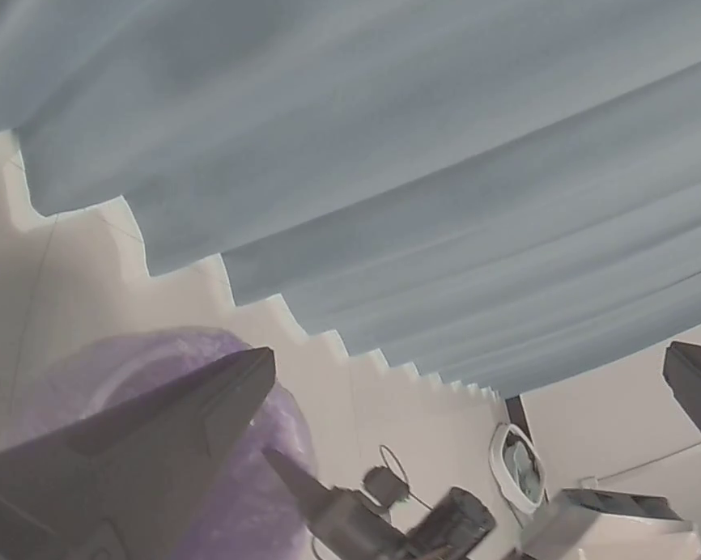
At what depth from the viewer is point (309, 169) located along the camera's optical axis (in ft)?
1.688

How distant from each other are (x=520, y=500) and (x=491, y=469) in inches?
7.92

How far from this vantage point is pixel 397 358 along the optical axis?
1280mm

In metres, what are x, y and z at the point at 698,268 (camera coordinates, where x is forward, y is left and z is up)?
(0.938, -0.963, -0.030)

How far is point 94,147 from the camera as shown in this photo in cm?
44.0

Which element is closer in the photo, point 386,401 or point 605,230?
point 605,230

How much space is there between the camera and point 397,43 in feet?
1.264

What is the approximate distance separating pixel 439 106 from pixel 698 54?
31.3 cm

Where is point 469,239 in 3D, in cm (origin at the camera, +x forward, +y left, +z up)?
(74.5, -21.4, 6.8)

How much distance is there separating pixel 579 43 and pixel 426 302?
66.6cm

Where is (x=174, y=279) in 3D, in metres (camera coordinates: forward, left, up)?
(0.769, 0.316, -0.010)

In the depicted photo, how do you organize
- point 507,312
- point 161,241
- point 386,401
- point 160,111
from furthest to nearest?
point 386,401
point 507,312
point 161,241
point 160,111

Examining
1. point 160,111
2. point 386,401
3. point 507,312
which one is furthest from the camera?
point 386,401

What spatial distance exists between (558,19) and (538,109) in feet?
0.349

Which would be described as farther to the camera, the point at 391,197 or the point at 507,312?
the point at 507,312

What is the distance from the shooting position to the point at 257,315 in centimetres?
91.7

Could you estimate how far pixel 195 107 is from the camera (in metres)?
0.371

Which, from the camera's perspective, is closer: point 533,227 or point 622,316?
point 533,227

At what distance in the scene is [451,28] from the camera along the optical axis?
1.255 feet

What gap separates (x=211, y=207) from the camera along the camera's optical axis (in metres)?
0.589

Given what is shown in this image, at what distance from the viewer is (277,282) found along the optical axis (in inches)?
31.08

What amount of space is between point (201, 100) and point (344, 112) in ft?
0.584

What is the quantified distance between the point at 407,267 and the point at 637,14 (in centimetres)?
59.7
